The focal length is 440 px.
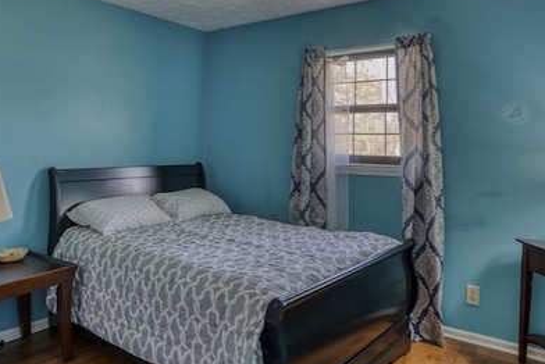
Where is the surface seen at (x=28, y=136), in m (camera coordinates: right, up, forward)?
(-1.71, 0.31, 2.99)

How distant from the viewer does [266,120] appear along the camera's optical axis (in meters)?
3.99

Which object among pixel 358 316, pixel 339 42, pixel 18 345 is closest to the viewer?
pixel 358 316

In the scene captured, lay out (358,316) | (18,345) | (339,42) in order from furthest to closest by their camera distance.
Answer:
(339,42), (18,345), (358,316)

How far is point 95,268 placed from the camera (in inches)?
106

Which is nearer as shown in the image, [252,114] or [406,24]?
[406,24]

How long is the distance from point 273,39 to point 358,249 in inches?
86.3

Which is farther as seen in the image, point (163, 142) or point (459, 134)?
point (163, 142)

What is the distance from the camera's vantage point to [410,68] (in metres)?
3.13

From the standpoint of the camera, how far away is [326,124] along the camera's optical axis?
3.52 meters

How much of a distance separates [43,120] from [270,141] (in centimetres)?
185

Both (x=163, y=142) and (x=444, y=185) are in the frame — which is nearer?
(x=444, y=185)

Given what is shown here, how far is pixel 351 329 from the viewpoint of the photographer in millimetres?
2260

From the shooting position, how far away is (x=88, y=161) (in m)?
3.37

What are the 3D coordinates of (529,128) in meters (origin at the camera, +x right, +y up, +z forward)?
(1.62, 0.34, 2.83)

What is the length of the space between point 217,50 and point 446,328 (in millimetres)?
3170

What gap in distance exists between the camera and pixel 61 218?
10.1 feet

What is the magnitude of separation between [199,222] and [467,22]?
2.37m

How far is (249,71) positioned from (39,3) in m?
1.79

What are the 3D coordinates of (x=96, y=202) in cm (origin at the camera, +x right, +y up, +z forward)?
(-128, -15, 314)

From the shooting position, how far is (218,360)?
1.92 meters

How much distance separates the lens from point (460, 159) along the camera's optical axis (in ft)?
10.1

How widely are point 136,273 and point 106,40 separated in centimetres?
201
